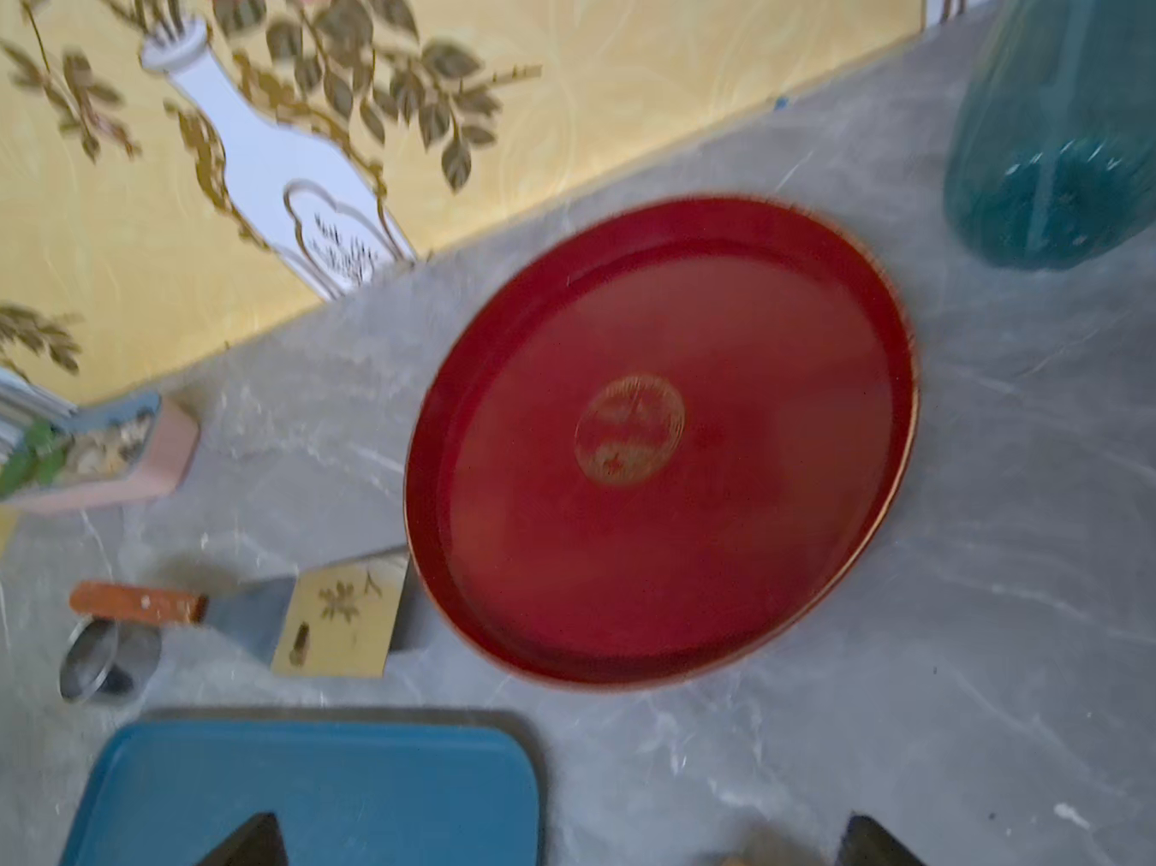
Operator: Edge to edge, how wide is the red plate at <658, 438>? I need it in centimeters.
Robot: 29.6 cm.
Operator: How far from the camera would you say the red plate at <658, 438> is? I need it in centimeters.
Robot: 34.6 cm.
